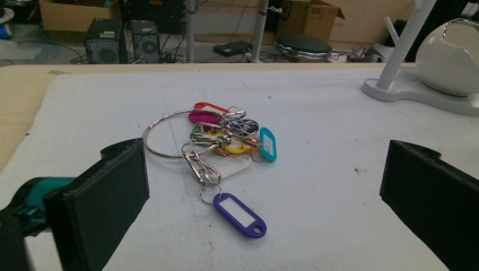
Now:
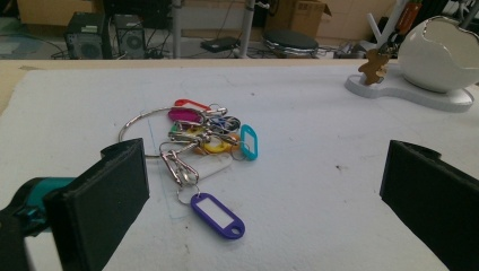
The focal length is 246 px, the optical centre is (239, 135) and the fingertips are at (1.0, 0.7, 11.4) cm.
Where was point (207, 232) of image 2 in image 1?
[230, 230]
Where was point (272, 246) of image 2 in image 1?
[294, 246]
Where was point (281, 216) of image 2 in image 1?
[302, 217]
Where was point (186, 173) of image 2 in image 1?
[208, 174]
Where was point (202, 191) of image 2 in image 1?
[224, 191]
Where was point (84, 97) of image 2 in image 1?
[109, 100]
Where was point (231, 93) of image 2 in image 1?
[248, 96]
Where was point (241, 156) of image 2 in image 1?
[260, 158]
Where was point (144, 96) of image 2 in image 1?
[164, 99]
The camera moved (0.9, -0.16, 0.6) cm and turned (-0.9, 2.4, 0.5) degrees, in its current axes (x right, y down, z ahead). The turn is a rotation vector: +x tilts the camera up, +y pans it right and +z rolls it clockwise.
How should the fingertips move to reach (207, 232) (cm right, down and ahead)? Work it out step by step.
In image 1: (230, 230)
Lens distortion: small
Corrected for the turn = (230, 230) rotated by (0.9, -2.4, -0.5) degrees = (221, 226)
Disparity in x = 221 - 207 = 14 px
Pixels from centre = 221 - 239 = -18 px
Depth = (focal length * move right - pixels from centre * move ahead) / disparity = (246 * 0.9 - (-18) * 0.6) / 14 = (221.4 - (-10.8)) / 14 = 232.2 / 14 = 16.6 cm
Right of the camera = (x - centre x) * depth / focal length = (207 - 239) * 16.6 / 246 = -2.2 cm
Down from the camera = (y - centre y) * depth / focal length = (232 - 135) * 16.6 / 246 = 6.5 cm
Offset = (right, down, depth) - fingertips = (-2.2, 6.5, 16.6) - (1.0, 0.7, 11.4) = (-3.2, 5.8, 5.2) cm
Would the fingertips close on that exact spot? no
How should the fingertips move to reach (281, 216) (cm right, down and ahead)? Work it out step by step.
In image 1: (302, 217)
Lens distortion: small, but there's too little parallax to triangulate reliably
Depth by eye ~ 19.5 cm
Right of the camera = (x - centre x) * depth / focal length = (281 - 239) * 19.5 / 246 = 3.3 cm
Down from the camera = (y - centre y) * depth / focal length = (216 - 135) * 19.5 / 246 = 6.4 cm
Offset = (right, down, depth) - fingertips = (3.3, 6.4, 19.5) - (1.0, 0.7, 11.4) = (2.3, 5.7, 8.1) cm
Would the fingertips close on that exact spot? no
